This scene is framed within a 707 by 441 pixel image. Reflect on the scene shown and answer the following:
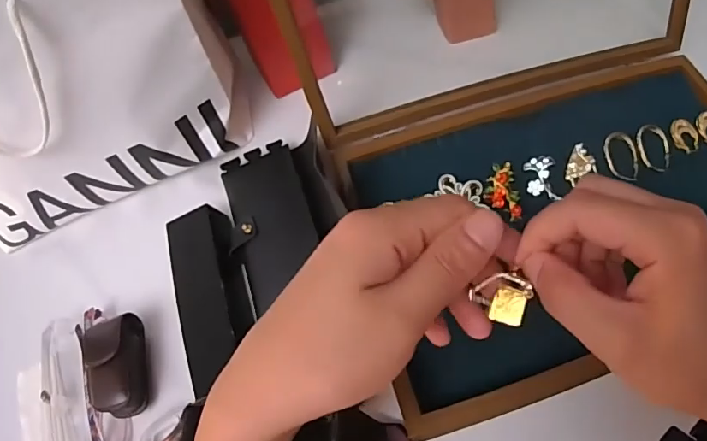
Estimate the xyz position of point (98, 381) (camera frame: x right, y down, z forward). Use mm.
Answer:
(-215, 127, 383)

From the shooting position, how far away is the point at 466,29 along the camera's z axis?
0.53 metres

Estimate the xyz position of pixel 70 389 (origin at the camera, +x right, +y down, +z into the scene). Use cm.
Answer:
(-27.4, 15.2, 42.7)

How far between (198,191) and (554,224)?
0.37 meters

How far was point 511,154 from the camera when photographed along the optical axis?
411 millimetres

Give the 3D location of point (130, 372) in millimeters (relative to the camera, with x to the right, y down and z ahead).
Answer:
(-184, 118, 385)

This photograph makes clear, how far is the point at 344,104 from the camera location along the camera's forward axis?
516 millimetres

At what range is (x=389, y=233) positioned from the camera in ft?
0.68

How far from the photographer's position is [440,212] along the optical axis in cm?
22.2

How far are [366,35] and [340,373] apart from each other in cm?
46.0

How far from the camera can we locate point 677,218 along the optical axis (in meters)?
0.18

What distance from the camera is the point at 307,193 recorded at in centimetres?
43.7

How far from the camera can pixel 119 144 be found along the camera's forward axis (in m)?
0.45

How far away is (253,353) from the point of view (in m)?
0.21
